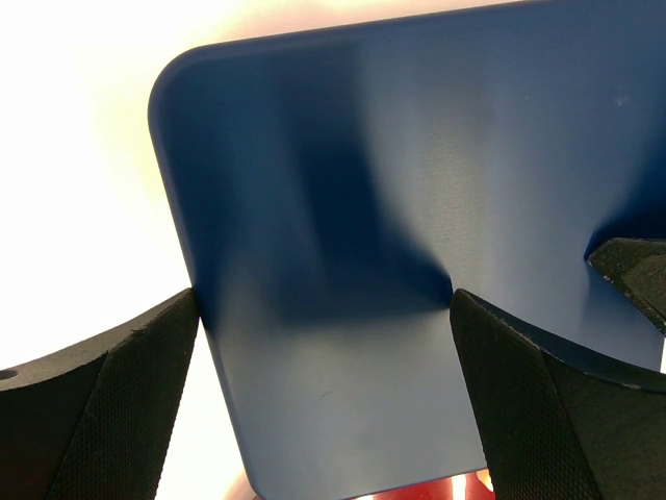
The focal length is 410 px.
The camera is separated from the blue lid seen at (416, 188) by 5 in.
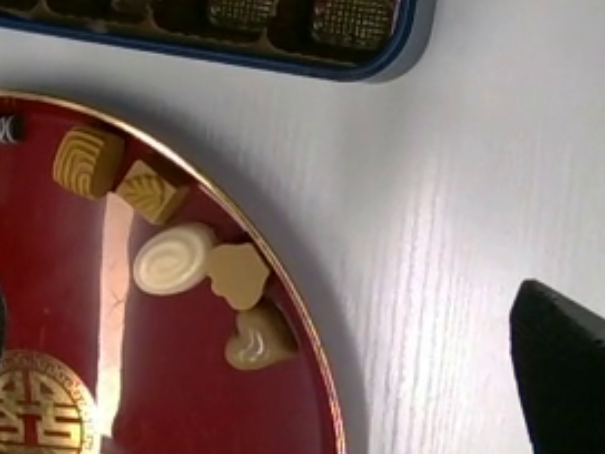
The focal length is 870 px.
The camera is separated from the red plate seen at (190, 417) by 15 in.
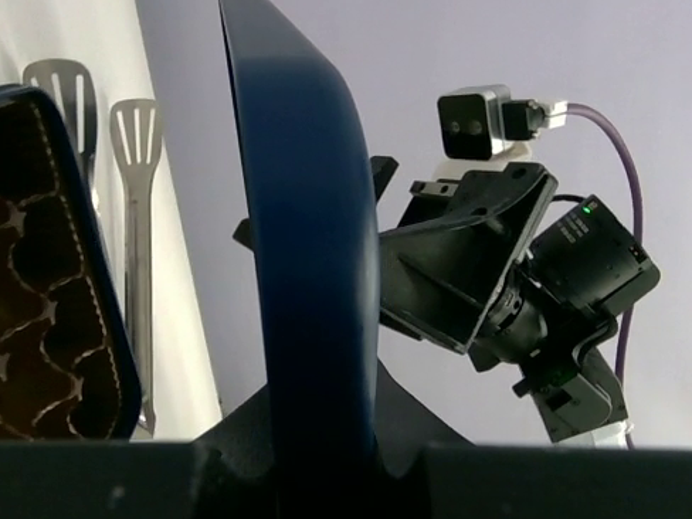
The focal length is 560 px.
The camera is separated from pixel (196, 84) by 27 in.
